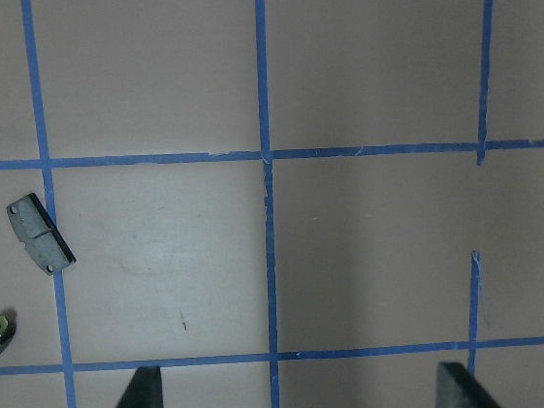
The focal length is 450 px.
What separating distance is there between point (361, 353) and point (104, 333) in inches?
11.95

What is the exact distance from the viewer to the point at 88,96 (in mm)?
476

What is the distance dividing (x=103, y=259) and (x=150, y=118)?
0.546 ft

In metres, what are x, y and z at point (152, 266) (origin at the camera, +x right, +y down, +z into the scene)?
(-0.135, 0.071, 0.507)

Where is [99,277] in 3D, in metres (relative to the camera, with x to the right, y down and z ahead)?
(-0.196, 0.084, 0.505)

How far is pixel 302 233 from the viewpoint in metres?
0.51

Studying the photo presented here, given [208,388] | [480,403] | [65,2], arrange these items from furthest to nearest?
1. [208,388]
2. [65,2]
3. [480,403]

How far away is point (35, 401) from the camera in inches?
20.50

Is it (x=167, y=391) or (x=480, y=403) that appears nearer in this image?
(x=480, y=403)

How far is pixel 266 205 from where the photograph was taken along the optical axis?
19.90 inches

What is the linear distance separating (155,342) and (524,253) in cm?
44.5

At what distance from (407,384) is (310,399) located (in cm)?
12.0

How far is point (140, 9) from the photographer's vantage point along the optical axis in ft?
1.53

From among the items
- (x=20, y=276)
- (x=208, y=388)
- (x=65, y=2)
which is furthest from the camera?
(x=208, y=388)

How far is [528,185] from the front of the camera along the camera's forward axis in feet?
1.72

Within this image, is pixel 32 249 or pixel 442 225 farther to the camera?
pixel 442 225

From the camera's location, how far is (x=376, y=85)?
49.5 centimetres

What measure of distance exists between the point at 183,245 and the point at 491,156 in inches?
14.24

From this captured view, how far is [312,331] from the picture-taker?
0.53m

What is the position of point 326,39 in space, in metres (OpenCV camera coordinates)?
(0.058, -0.176, 0.484)

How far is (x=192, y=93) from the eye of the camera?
483 millimetres

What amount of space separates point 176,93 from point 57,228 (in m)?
0.20
